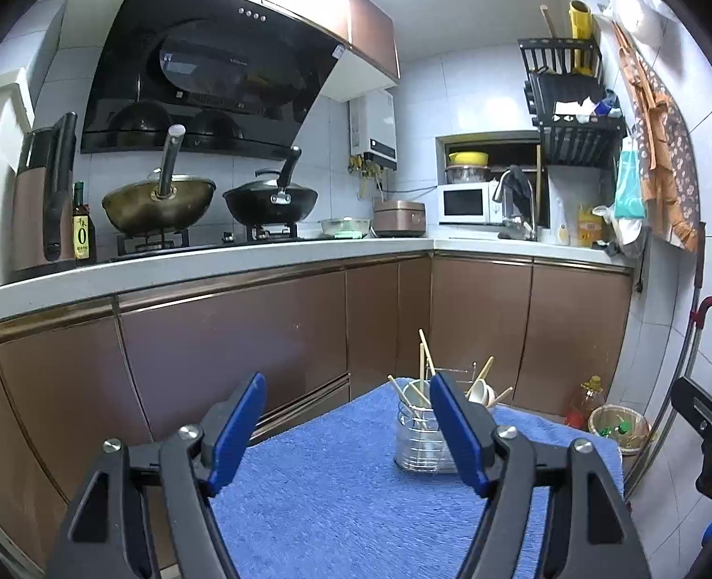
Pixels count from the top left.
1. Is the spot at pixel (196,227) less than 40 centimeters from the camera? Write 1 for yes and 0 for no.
0
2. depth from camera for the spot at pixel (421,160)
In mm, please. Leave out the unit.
1717
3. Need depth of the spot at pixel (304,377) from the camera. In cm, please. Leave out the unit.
67.9
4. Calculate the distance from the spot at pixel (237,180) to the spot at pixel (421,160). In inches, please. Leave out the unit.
47.2
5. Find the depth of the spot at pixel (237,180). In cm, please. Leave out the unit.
104.6
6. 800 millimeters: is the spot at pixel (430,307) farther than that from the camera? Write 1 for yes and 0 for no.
1
